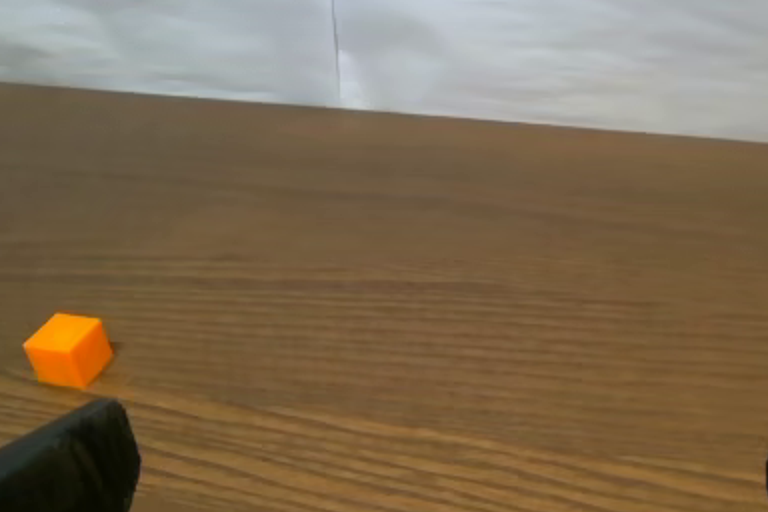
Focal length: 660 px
The fingertips would draw even with the orange cube after a forward move of 0.19 m.
In this image, the orange cube sits on the gripper's left.
